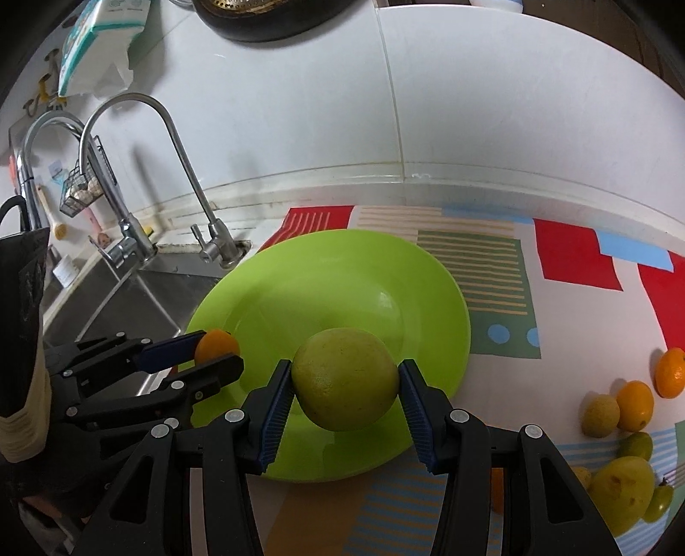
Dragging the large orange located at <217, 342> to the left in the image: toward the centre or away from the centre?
away from the centre
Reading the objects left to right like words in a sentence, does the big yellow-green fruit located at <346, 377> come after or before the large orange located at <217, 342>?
after
